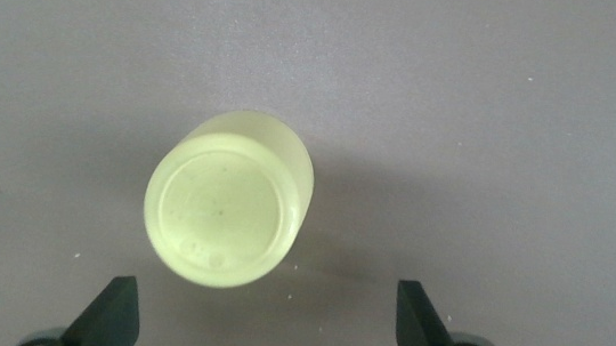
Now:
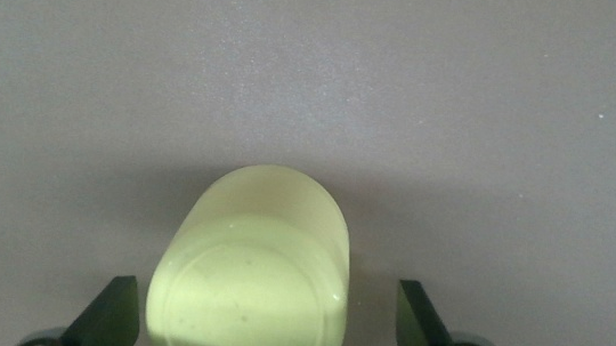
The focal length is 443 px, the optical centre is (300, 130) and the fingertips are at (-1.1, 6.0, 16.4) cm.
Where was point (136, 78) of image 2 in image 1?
[134, 32]
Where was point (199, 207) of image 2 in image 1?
[188, 136]
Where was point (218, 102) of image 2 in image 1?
[206, 55]
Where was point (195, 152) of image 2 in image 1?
[185, 98]
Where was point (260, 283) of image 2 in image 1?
[233, 185]
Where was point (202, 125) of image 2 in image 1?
[191, 74]
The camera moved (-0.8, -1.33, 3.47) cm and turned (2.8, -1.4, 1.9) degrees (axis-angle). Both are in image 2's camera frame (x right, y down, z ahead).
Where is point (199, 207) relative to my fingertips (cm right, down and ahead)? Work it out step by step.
Match in image 1: (188, 136)
Lens distortion: small
Corrected for the turn = (188, 136) rotated by (-2.8, 1.4, -1.9) degrees = (200, 161)
Disparity in y = 161 - 207 = -46 px
Pixels from centre = 161 - 130 = 31 px
Depth = (focal length * move down - pixels from centre * move ahead) / disparity = (443 * (-1.33) - 31 * 3.47) / (-46) = (-589.19 - 107.57) / (-46) = -696.76 / (-46) = 15.1 cm
Right of the camera = (x - centre x) * depth / focal length = (199 - 300) * 15.1 / 443 = -3.4 cm
Down from the camera = (y - centre y) * depth / focal length = (207 - 130) * 15.1 / 443 = 2.6 cm
Offset = (right, down, depth) - fingertips = (-3.4, 2.6, 15.1) - (-1.1, 6.0, 16.4) = (-2.3, -3.4, -1.3) cm
If I closed now, would that point be between the fingertips? no
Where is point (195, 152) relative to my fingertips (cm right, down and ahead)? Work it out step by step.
Match in image 1: (185, 98)
Lens distortion: small
Corrected for the turn = (185, 98) rotated by (-2.8, 1.4, -1.9) degrees = (196, 123)
Disparity in y = 123 - 152 = -29 px
Pixels from centre = 123 - 130 = -7 px
Depth = (focal length * move down - pixels from centre * move ahead) / disparity = (443 * (-1.33) - (-7) * 3.47) / (-29) = (-589.19 - (-24.29)) / (-29) = -564.9 / (-29) = 19.5 cm
Right of the camera = (x - centre x) * depth / focal length = (195 - 300) * 19.5 / 443 = -4.6 cm
Down from the camera = (y - centre y) * depth / focal length = (152 - 130) * 19.5 / 443 = 1.0 cm
Offset = (right, down, depth) - fingertips = (-4.6, 1.0, 19.5) - (-1.1, 6.0, 16.4) = (-3.5, -5.0, 3.1) cm
If I closed now, would that point be between the fingertips? no
